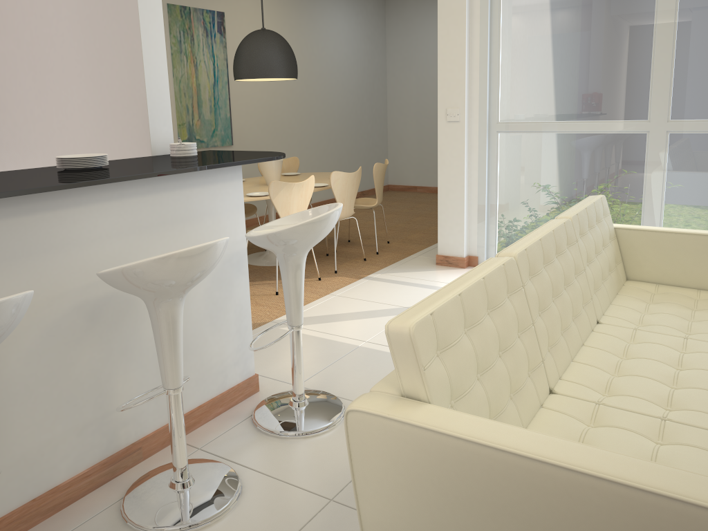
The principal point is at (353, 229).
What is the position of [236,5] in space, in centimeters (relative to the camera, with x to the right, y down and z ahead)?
(-137, -261, 714)

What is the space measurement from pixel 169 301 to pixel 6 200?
2.05 ft

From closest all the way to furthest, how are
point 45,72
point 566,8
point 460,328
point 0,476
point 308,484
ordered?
point 460,328 → point 0,476 → point 308,484 → point 45,72 → point 566,8

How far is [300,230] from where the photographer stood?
2545mm

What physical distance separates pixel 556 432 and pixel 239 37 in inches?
252

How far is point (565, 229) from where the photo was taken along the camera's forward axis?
2.65 m

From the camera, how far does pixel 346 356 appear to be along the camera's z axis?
11.8 feet

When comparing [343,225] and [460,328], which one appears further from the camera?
[343,225]

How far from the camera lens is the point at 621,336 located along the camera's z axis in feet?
8.64

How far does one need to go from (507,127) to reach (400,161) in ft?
17.1

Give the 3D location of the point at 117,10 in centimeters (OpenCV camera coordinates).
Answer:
(-124, -115, 321)

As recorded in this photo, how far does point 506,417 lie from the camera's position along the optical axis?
1794 mm

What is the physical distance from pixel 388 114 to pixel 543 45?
5.51 metres

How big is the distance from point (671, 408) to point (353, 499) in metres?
1.16

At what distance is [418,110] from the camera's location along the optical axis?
9.99 metres

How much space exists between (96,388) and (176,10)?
503cm

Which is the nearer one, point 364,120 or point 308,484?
point 308,484

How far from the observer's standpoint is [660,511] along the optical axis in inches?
43.9

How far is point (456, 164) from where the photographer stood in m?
5.31

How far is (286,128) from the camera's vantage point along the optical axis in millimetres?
8100

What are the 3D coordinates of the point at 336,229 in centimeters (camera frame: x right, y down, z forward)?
(-21, 0, 737)

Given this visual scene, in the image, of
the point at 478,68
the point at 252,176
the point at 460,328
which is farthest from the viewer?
the point at 252,176

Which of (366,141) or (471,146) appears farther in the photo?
(366,141)
